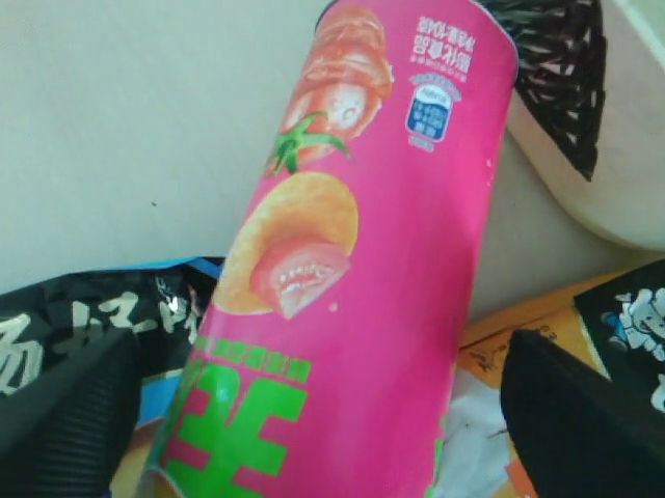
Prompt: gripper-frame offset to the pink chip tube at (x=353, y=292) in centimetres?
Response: Right: 0.5 centimeters, up: 2.3 centimeters and back: 0.8 centimeters.

